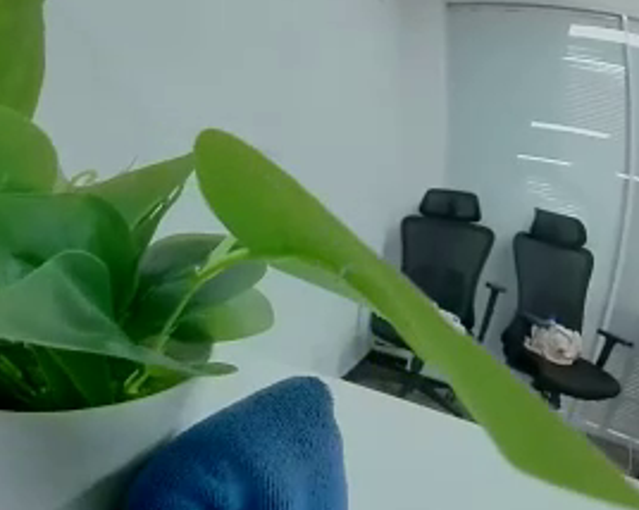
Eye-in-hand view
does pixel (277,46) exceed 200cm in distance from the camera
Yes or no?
no

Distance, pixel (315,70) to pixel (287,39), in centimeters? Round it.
20cm

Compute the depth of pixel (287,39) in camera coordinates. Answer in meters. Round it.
1.06m

